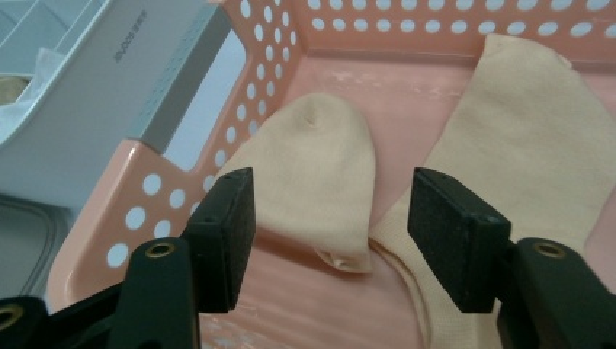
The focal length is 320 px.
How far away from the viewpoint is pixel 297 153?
17.5 centimetres

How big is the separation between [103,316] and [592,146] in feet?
0.657

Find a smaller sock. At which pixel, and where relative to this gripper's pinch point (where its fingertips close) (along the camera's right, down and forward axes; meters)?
(315, 181), offset (-0.004, -0.005, 0.053)

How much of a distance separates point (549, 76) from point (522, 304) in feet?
0.463

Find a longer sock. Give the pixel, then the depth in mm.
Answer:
(523, 137), 159 mm

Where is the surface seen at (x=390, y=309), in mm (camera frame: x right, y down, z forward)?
(40, 64, 150)

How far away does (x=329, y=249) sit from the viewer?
143 mm

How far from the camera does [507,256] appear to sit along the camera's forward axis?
0.071 m

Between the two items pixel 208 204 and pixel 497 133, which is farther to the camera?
pixel 497 133

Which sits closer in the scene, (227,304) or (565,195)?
(227,304)

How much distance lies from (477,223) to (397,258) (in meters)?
0.088

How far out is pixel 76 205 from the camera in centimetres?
21.2

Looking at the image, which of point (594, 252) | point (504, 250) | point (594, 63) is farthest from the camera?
point (594, 63)

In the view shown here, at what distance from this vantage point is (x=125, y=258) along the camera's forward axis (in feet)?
0.404

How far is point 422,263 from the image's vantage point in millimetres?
147

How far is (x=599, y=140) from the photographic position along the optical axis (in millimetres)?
147

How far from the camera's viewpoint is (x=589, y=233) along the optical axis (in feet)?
0.468

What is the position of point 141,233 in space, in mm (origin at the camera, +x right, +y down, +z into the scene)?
(-68, 24, 129)

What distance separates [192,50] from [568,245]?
0.192 metres
